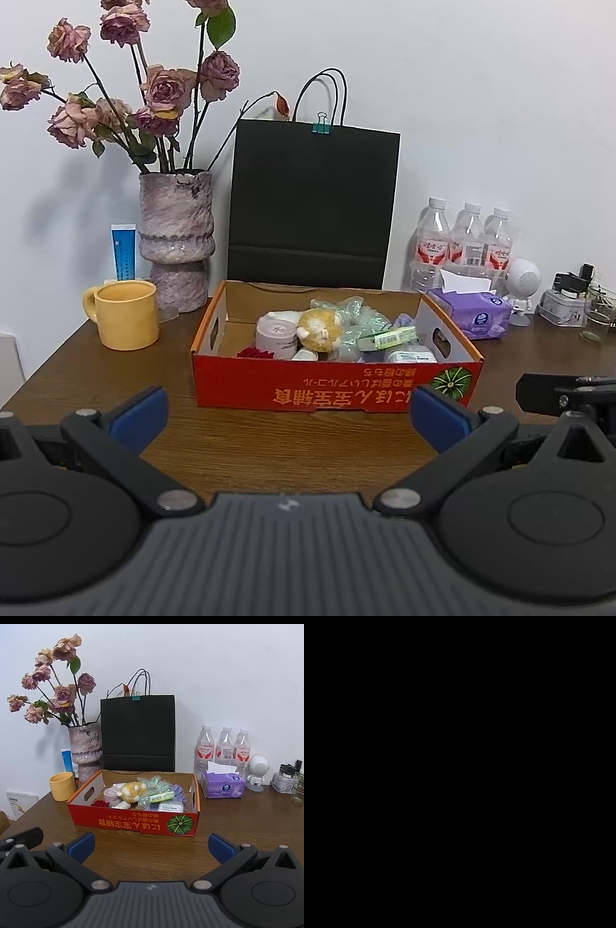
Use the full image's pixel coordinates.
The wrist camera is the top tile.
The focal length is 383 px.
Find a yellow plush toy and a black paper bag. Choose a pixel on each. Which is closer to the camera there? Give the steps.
Yellow plush toy: pixel (320, 328), depth ≈ 47.1 cm
Black paper bag: pixel (315, 202), depth ≈ 57.5 cm
Depths: 47.1 < 57.5
Closer: yellow plush toy
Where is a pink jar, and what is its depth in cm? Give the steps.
Pixel: (278, 336)
Edge pixels: (255, 335), (296, 343)
Apparent span = √((296 − 255)² + (343 − 335)²) = 42 px
Real span ≈ 5.4 cm
Distance from the camera = focal length × real span ÷ apparent span = 383 × 5.4 ÷ 42 = 49.2 cm
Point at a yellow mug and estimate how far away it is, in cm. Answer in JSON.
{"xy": [125, 316], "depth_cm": 49.1}
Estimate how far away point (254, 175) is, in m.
0.562
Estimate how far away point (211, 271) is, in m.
0.727
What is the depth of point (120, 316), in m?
0.490
